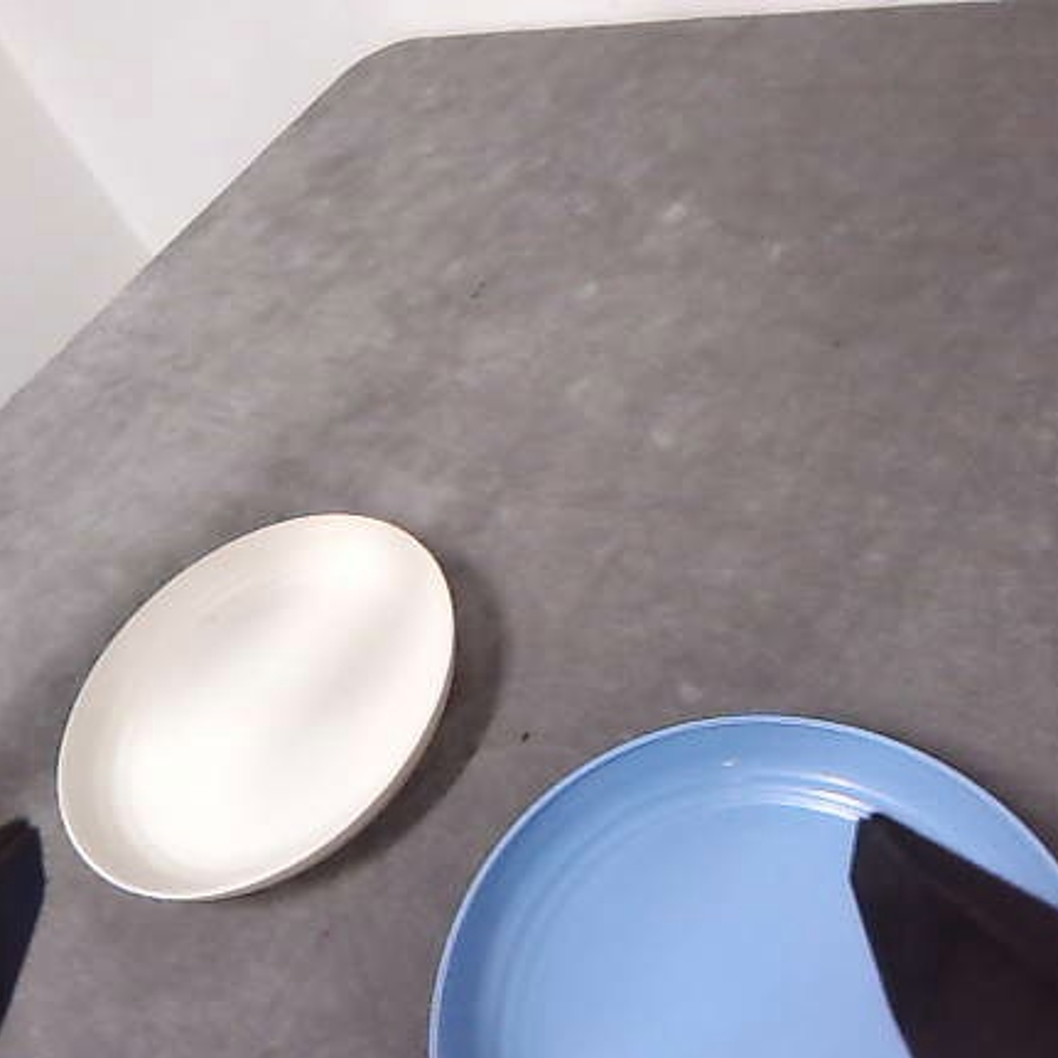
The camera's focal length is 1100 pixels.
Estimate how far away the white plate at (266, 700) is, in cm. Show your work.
True span ≈ 19.7 cm
Opposite edges: (97, 870), (422, 546)
Apparent span = √((422 - 97)² + (870 - 546)²) = 459 px
Distance from the camera = focal length × true span / apparent span = 1100 × 19.7 / 459 = 47.2 cm
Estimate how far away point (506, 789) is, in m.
0.435
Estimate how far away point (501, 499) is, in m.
0.542
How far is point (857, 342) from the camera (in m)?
0.509
